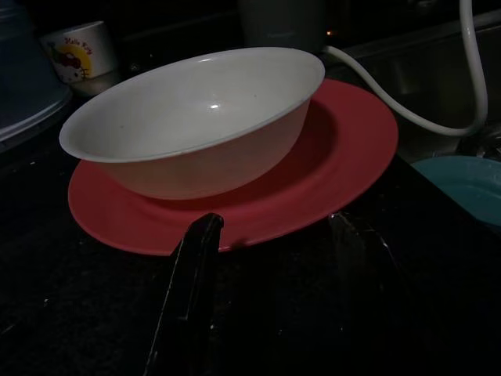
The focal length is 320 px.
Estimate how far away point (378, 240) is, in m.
0.083
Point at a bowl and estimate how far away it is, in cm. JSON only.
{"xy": [193, 128], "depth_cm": 25.0}
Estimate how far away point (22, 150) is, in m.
0.333
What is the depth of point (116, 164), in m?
0.142
